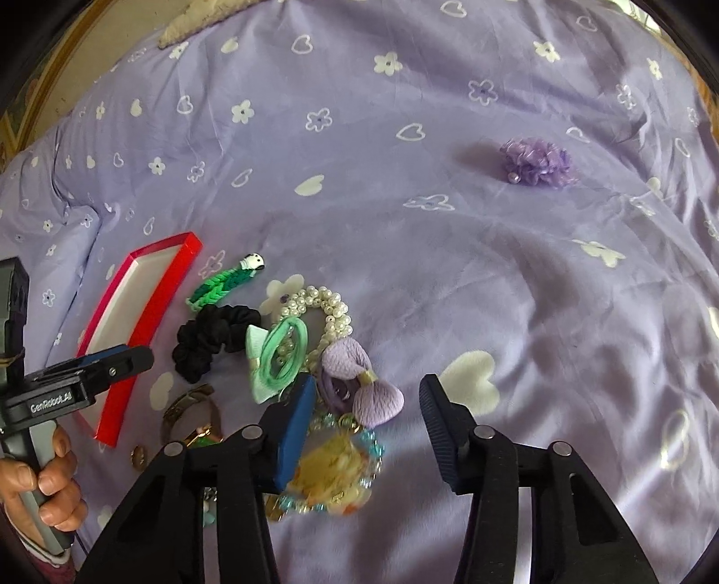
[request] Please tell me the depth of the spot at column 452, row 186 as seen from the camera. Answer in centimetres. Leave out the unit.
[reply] 23
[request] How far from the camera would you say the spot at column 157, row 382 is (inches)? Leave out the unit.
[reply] 8
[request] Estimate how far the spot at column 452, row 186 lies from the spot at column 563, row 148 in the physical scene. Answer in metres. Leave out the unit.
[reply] 0.18
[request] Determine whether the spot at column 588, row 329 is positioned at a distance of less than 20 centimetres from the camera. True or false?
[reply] true
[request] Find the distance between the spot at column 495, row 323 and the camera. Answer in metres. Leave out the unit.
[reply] 0.15
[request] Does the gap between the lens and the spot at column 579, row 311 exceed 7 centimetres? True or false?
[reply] true
